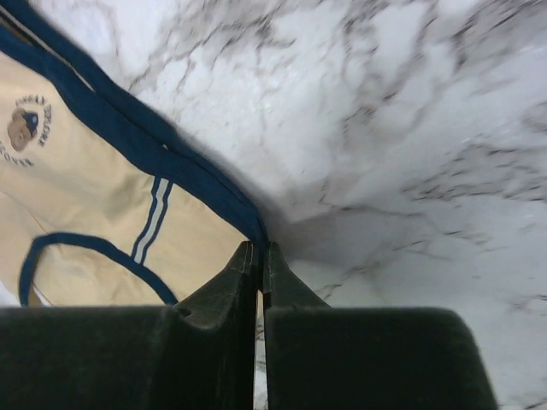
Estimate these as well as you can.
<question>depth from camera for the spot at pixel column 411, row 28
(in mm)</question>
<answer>Around 101 millimetres.</answer>
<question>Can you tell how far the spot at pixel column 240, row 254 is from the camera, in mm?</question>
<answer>Around 125 millimetres.</answer>
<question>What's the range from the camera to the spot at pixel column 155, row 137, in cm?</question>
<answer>Around 15.3 centimetres.</answer>
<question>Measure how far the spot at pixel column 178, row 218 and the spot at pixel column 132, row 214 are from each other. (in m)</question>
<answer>Around 0.030 metres.</answer>
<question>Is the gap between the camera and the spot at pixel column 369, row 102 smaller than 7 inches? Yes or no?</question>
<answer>Yes.</answer>
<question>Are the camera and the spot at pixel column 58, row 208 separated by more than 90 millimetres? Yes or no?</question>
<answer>Yes.</answer>
